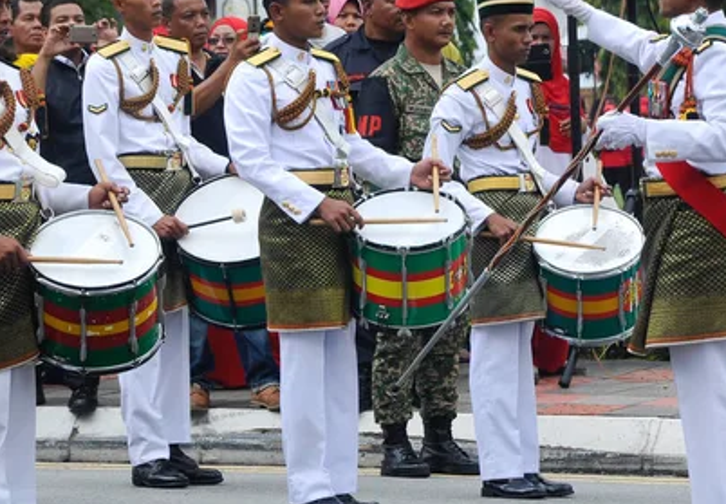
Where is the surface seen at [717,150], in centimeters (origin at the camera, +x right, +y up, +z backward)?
(125, 36, -830)

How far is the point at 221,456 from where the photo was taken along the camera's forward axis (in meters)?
12.5

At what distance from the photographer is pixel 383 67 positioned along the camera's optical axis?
11663 mm

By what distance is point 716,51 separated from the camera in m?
8.39

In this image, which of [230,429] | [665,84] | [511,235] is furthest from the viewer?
[230,429]

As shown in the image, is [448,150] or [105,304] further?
[448,150]

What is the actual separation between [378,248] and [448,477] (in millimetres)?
2095

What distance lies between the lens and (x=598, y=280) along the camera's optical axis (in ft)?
33.2

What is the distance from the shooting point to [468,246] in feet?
33.5

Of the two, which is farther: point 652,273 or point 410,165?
point 410,165

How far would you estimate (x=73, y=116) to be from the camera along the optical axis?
13.3 meters

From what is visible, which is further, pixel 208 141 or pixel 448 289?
pixel 208 141

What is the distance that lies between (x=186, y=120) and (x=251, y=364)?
6.97 feet

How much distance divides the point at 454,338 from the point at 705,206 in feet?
11.1

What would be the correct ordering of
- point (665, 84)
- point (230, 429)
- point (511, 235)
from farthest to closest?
point (230, 429) > point (511, 235) > point (665, 84)

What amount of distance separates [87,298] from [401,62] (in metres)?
3.25

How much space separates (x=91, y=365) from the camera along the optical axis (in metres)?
8.86

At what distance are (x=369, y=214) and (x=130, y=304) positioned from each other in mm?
1514

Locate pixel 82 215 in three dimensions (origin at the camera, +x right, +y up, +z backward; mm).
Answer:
(-1087, 140, -9119)

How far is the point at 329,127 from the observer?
999 cm

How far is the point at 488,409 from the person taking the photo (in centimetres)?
1061

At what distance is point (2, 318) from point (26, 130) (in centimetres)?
76

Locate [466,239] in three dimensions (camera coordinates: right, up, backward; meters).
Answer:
(0.45, 0.05, -10.16)
